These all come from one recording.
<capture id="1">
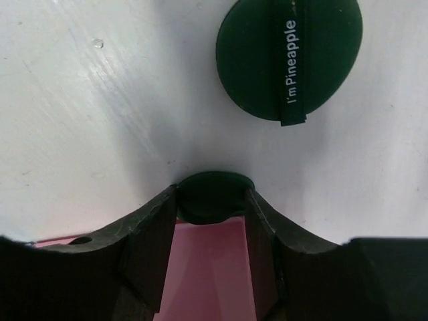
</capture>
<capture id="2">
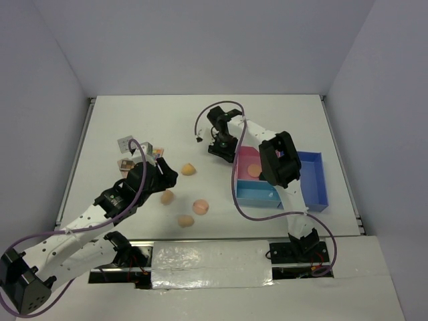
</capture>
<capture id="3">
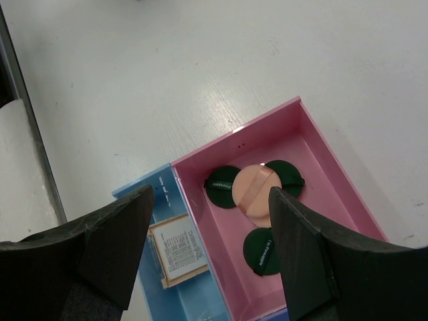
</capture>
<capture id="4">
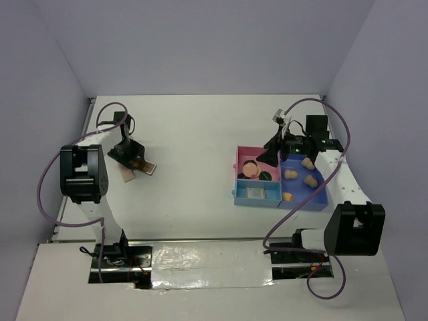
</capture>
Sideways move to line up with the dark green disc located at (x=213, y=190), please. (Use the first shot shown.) right 0.2 cm
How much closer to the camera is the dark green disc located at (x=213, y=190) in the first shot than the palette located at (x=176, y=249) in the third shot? 15.0 cm
